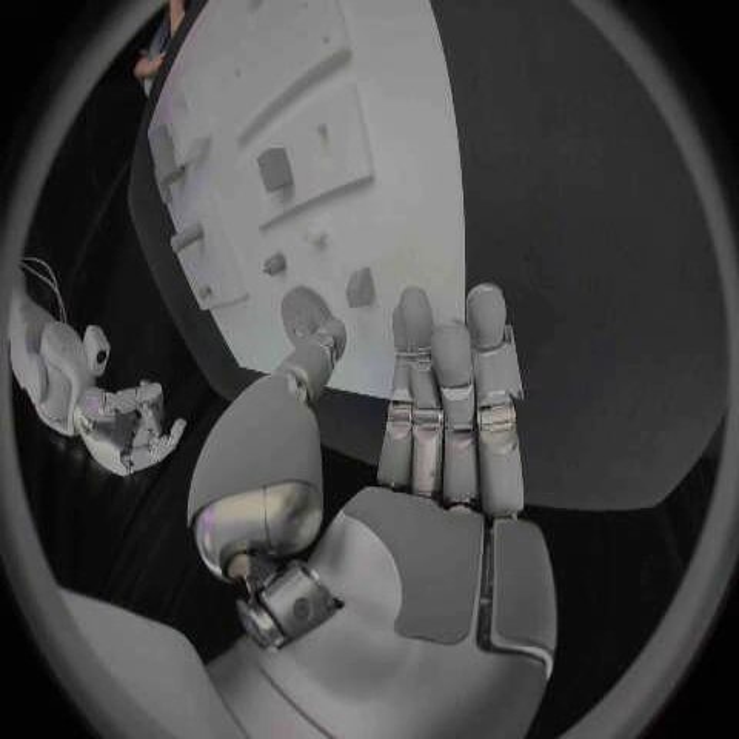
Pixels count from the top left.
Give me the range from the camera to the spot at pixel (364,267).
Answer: ~15.0 centimetres.
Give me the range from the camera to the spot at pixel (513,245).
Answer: ~10.3 centimetres.
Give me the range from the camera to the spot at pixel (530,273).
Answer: ~10.6 centimetres.
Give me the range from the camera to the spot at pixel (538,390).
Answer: ~14.6 centimetres.
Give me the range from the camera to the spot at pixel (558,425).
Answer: ~15.1 centimetres.
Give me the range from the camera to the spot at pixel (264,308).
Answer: ~22.4 centimetres.
